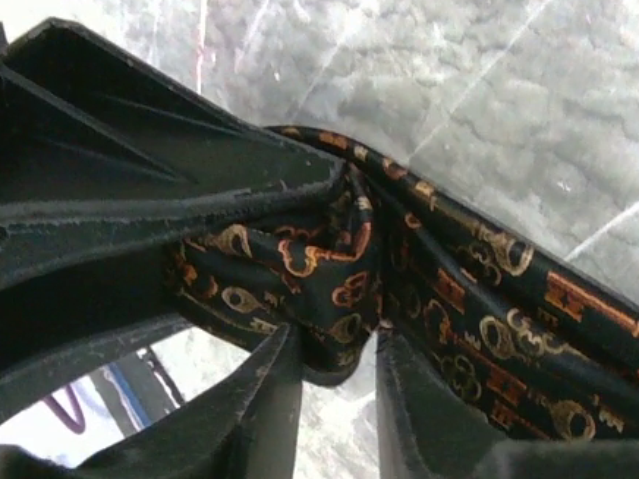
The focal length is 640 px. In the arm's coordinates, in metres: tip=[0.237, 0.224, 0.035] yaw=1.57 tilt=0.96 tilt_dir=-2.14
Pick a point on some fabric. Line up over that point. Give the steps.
Fabric: pixel (572, 371)
Where the gripper would land: (337, 338)
Error right in the picture: about 0.050 m
Error up in the picture: about 0.009 m (as if seen from straight overhead; perspective puts the point's pixel below the landing spot)
Picture right, in the arm's axes = (cos(yaw), sin(yaw)) = (cos(1.57), sin(1.57)) = (0.001, 1.000)
Picture up, in the arm's axes = (-sin(yaw), cos(yaw)) = (-1.000, 0.001)
Move = error right * picture right + error up * picture up = 0.050 * (0.001, 1.000) + 0.009 * (-1.000, 0.001) = (-0.009, 0.050) m
Goal = tip + move = (0.237, 0.224) + (-0.009, 0.050) = (0.228, 0.274) m
Distance to move = sqrt((-0.009)^2 + 0.050^2) = 0.051 m
Lined up before moving (within 0.02 m)? 0.051 >= 0.02, so no
